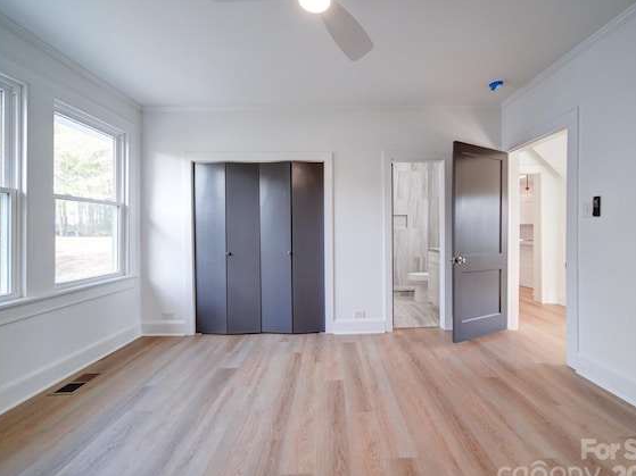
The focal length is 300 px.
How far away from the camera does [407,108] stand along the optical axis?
3298mm

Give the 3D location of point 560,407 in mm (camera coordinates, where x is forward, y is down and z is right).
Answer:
(1861, 1111, 1594)

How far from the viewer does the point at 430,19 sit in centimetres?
190

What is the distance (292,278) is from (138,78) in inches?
96.6

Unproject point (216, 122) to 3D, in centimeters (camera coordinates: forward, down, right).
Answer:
(341, -132, -113)

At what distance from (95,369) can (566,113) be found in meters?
4.54

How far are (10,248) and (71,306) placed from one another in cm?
65

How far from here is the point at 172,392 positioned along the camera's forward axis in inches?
88.0

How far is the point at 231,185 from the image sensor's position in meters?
3.39

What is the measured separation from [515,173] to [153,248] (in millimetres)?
4258

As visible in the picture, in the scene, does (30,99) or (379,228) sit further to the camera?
(379,228)

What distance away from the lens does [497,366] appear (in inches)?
96.1

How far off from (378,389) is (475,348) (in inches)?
50.5

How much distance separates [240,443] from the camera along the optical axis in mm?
1673

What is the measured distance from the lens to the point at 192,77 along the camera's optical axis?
2763 millimetres

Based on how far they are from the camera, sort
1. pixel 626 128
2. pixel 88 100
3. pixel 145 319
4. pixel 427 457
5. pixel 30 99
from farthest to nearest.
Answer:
pixel 145 319
pixel 88 100
pixel 30 99
pixel 626 128
pixel 427 457

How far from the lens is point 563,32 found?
200 cm

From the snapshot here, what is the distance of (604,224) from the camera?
80.6 inches

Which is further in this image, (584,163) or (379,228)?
(379,228)

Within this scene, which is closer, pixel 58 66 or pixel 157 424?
pixel 157 424

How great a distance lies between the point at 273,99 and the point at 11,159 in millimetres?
2159

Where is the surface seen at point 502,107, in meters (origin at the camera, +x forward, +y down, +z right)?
(3.24, -1.50, 2.13)

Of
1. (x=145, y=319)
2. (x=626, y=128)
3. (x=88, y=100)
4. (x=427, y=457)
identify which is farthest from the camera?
(x=145, y=319)
